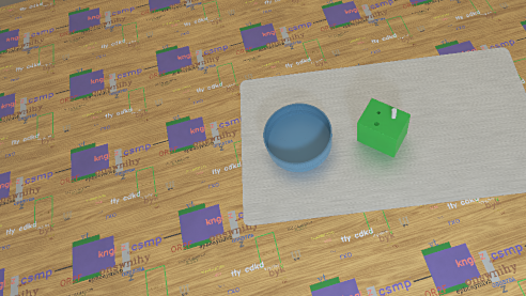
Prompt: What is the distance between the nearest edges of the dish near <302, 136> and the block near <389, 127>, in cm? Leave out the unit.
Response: 4.7

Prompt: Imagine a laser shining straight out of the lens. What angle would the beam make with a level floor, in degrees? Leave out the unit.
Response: 62

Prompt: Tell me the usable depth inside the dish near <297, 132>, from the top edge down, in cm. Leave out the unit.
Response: 3.6

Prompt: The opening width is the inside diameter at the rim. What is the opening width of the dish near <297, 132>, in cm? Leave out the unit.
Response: 12.6

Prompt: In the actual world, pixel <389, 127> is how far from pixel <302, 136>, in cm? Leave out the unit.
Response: 18.1

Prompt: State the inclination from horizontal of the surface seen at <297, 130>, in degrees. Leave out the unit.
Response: 0

